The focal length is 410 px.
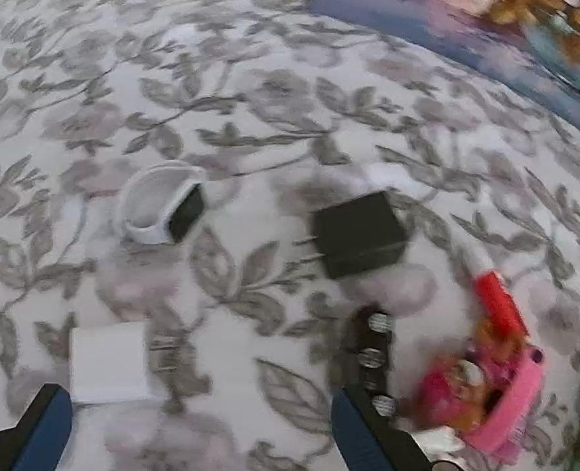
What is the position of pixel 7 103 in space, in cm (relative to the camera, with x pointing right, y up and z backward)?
(-26.7, 14.1, -31.7)

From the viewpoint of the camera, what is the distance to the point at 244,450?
7.78 inches

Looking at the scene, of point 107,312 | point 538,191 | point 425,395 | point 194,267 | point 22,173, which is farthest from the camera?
point 538,191

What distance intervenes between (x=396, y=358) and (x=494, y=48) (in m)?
0.358

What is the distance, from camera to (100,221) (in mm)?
257

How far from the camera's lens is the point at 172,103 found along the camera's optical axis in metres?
0.324

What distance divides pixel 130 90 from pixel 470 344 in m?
0.339

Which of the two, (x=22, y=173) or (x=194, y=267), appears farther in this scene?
(x=22, y=173)

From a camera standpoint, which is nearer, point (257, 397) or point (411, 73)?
point (257, 397)

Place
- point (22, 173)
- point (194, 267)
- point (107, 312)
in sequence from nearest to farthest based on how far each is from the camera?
1. point (107, 312)
2. point (194, 267)
3. point (22, 173)

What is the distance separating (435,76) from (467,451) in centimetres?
34.0

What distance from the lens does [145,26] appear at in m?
0.389

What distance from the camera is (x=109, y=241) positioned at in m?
0.250

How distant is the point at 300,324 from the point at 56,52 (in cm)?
38.3

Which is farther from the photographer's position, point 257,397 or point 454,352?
point 454,352

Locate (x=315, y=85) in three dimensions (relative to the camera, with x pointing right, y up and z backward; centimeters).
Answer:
(2.7, 13.4, -35.1)

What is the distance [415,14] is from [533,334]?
0.335 meters

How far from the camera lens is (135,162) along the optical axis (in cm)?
28.6

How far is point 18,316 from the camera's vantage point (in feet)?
0.708

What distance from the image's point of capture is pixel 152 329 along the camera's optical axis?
22.5cm

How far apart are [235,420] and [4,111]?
0.350 m

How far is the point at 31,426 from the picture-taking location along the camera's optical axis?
0.235 feet

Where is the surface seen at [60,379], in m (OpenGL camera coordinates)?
(-0.133, -0.084, -0.200)
